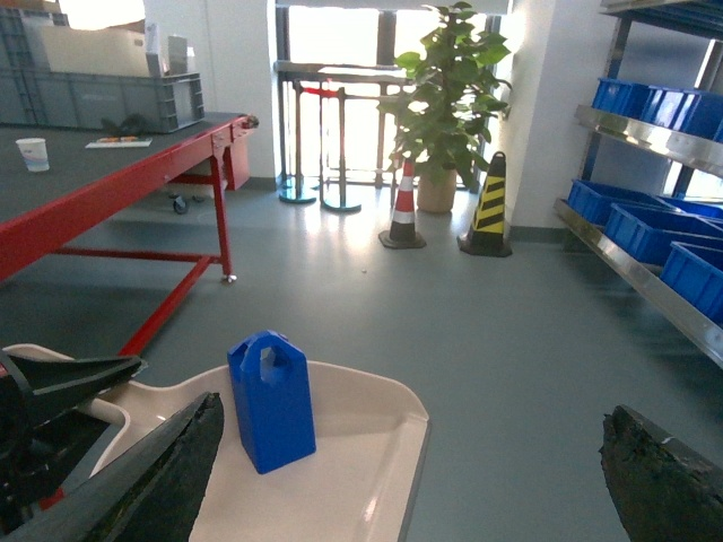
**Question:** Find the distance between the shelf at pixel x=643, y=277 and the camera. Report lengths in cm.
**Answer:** 193.8

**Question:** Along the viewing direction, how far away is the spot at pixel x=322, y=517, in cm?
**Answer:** 28.3

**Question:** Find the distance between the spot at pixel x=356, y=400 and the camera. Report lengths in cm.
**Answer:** 35.8

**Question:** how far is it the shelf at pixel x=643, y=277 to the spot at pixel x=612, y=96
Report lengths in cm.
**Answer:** 104.0

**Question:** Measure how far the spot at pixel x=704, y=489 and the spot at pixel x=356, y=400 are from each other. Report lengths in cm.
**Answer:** 30.0

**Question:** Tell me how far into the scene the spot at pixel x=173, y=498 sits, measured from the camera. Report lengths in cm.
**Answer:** 7.8

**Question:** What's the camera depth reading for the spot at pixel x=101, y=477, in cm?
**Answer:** 7.1

